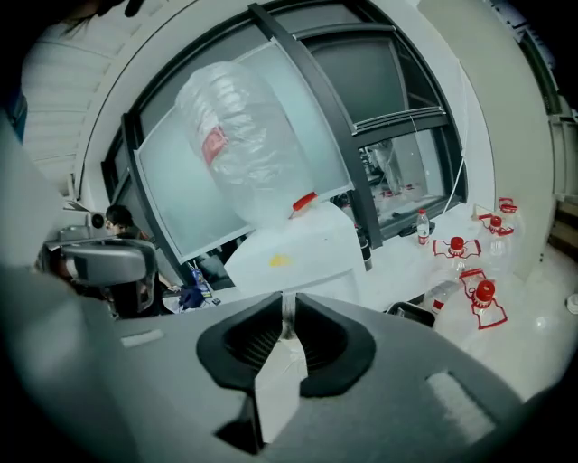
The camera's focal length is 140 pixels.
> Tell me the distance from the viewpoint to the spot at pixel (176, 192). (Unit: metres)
0.899
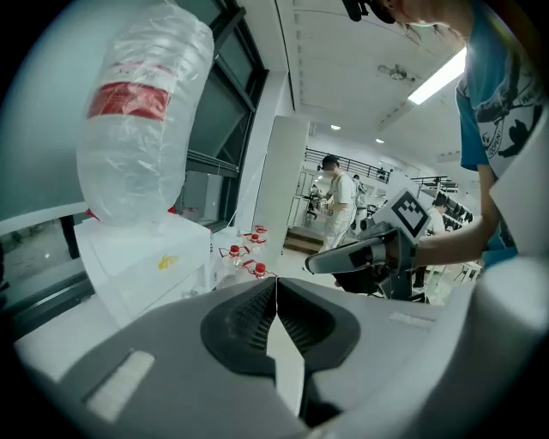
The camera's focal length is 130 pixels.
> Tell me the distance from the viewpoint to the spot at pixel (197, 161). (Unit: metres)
0.825
